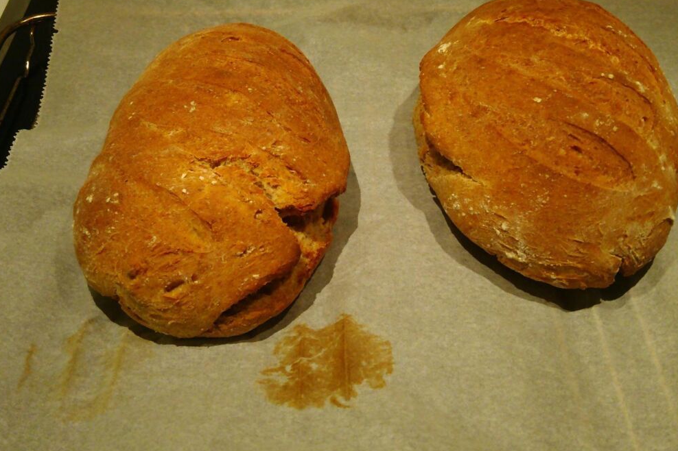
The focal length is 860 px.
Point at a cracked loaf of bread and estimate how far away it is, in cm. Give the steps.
Location: (214, 184)
Endpoints: (154, 328), (277, 34)
Size in the image = √((277 − 154)² + (328 − 34)²) = 319 px
Real size ≈ 14.1 cm
Distance from the camera = focal length × real size / size in the image = 860 × 14.1 / 319 = 38.0 cm
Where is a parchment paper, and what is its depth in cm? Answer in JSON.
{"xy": [399, 271], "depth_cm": 42.0}
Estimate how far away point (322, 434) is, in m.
0.36
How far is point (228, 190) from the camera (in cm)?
37.2
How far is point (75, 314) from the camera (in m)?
0.40
